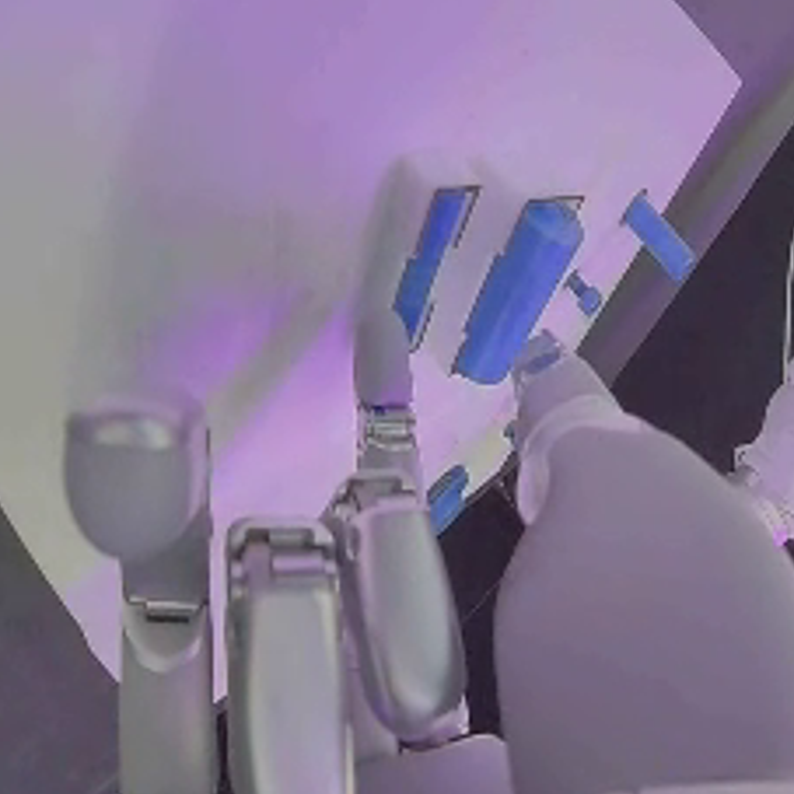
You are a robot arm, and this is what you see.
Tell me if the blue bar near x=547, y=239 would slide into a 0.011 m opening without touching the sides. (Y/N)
N
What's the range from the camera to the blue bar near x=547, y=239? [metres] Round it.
around 0.14 m
